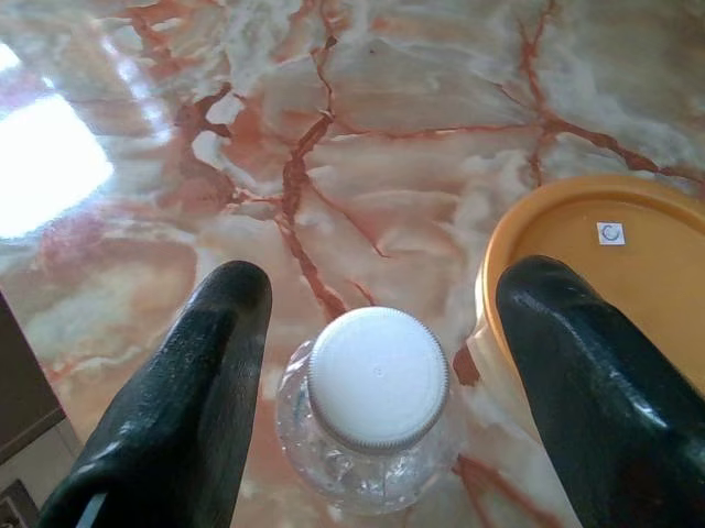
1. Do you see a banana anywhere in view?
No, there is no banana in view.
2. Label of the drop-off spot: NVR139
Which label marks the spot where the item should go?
NVR139
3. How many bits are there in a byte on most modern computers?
Eight bits
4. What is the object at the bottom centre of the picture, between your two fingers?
It is a clear plastic bottle or jar with a white cap.
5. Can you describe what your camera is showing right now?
Two black gripper fingers are over a glossy marble-patterned surface, with a clear plastic container with a white cap between them and a container with an orange-yellow lid on the right.
6. Camera distance of pixel (98, 224)? Reply in plain English.
The range from the camera to pixel (98, 224) is 0.269 metres.
